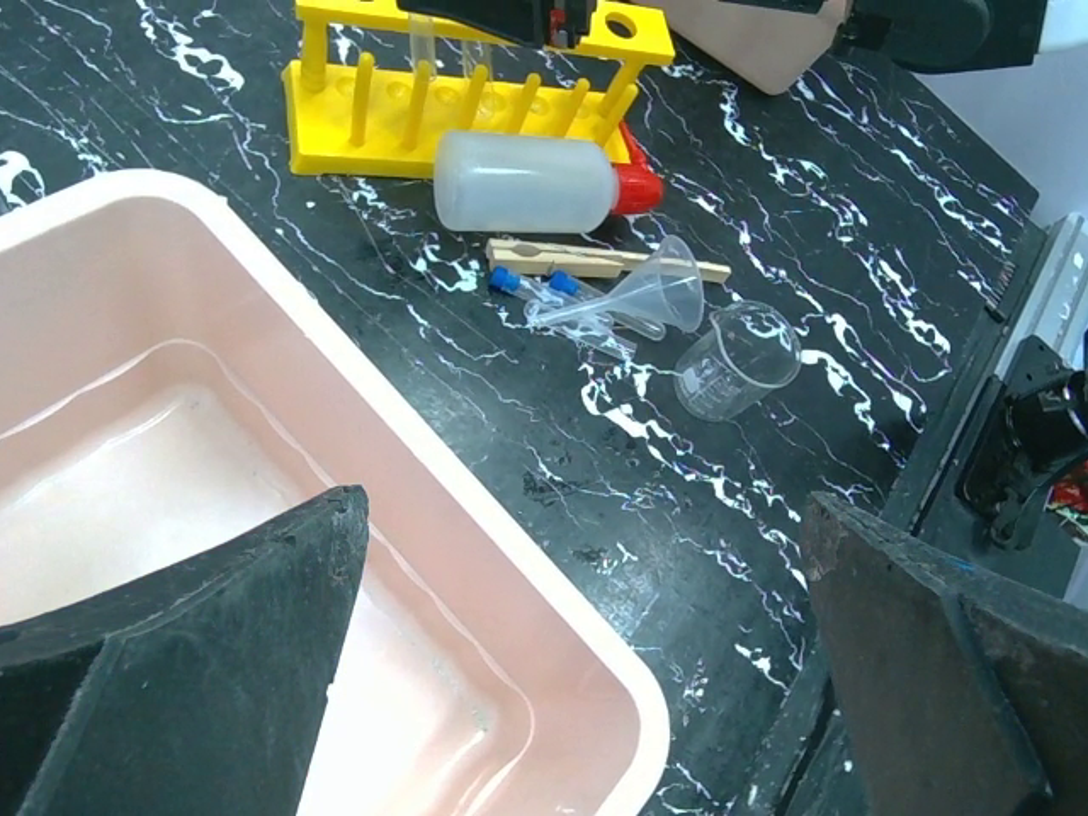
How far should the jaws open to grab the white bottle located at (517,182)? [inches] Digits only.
2.2
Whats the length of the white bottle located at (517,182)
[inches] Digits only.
4.6
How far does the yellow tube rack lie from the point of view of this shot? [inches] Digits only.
18.2
